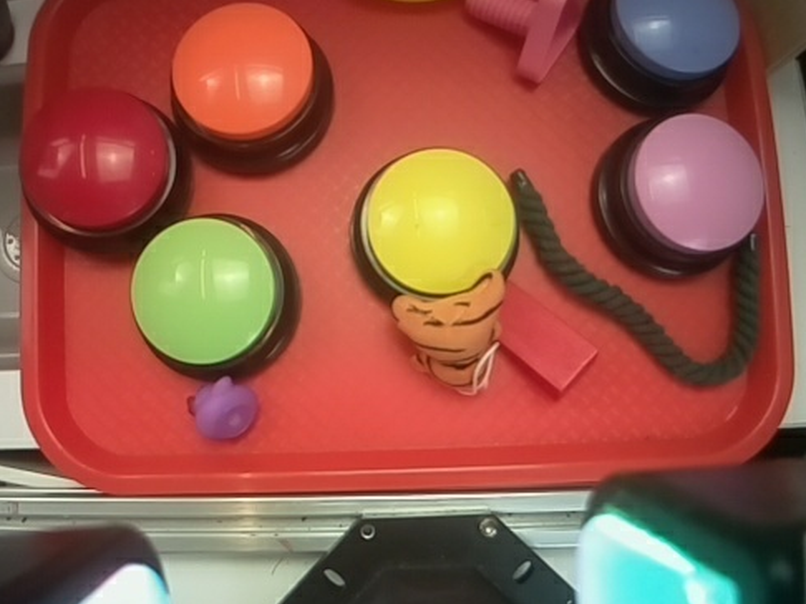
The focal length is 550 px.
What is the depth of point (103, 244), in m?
0.272
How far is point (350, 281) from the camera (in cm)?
29.1
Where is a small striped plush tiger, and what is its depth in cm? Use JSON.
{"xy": [451, 329], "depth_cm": 23.9}
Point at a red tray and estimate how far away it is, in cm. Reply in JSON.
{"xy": [375, 450], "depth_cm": 28.8}
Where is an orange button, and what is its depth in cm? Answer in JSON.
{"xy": [242, 73], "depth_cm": 25.5}
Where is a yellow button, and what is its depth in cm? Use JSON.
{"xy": [441, 219], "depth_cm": 25.4}
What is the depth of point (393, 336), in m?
0.290
